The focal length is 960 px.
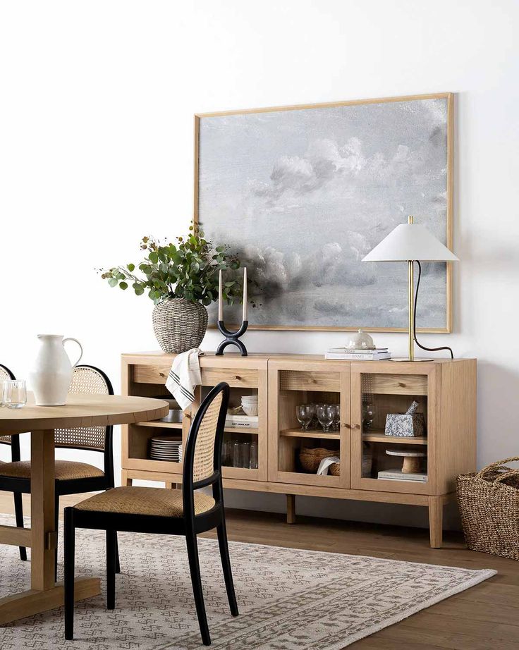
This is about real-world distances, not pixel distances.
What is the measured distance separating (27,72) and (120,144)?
0.79 m

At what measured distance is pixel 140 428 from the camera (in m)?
4.73

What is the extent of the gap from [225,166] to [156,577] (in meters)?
2.24

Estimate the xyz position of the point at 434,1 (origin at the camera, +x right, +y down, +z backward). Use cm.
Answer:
(81, -149, -445)

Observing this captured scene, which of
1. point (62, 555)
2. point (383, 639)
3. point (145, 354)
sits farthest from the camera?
point (145, 354)

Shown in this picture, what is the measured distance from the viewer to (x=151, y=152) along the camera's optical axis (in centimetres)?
514

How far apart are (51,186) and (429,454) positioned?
2.70m

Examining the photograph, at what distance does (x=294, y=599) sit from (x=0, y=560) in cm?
127

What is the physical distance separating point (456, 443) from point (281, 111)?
1839 millimetres

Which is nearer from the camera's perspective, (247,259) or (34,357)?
(34,357)

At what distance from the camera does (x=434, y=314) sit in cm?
442

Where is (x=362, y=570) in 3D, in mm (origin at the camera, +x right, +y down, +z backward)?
(388, 924, -3619)

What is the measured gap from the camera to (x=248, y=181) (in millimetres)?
4848

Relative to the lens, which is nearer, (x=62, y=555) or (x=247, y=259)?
(x=62, y=555)

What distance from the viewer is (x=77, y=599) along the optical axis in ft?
10.6

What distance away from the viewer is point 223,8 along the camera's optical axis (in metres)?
4.93

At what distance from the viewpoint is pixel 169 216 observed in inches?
200

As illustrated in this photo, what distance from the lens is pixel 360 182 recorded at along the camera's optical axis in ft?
15.0

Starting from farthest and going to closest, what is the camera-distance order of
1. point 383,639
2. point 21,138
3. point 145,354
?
point 21,138 > point 145,354 > point 383,639

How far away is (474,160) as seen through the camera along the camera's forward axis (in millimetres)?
4352

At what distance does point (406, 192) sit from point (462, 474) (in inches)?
51.8

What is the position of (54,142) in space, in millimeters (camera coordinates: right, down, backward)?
(-1151, -1024, -5410)

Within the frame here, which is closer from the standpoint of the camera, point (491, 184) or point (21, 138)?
point (491, 184)
